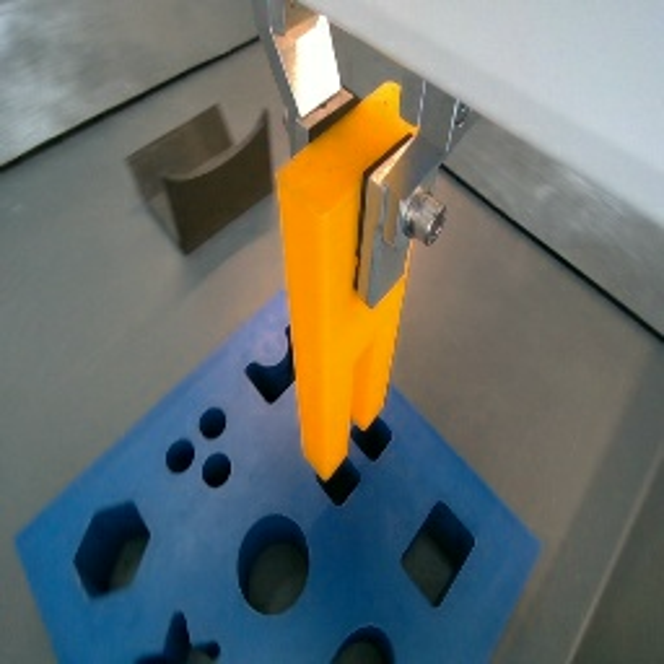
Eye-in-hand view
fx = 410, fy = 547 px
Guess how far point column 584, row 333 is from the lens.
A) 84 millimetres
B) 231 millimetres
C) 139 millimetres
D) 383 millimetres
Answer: D
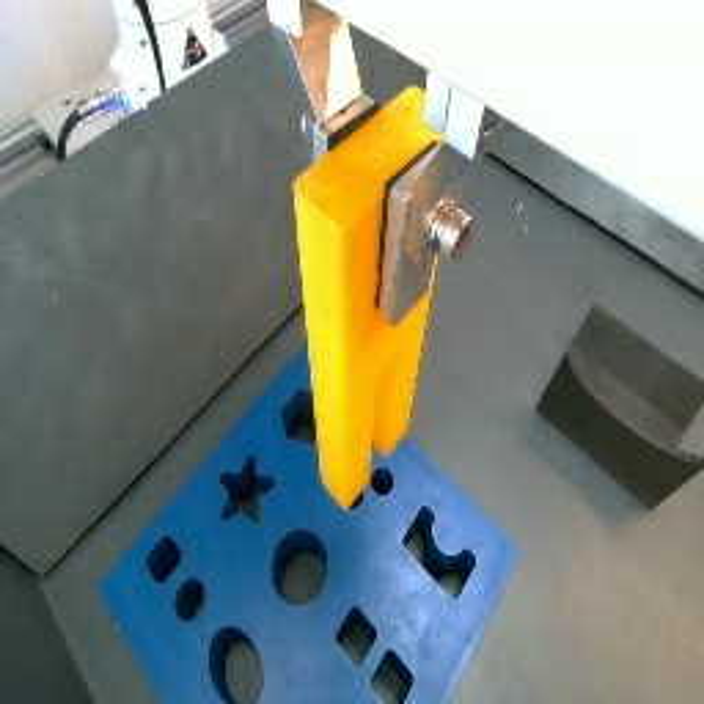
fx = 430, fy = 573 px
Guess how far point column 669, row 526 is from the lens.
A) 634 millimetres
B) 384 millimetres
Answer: B
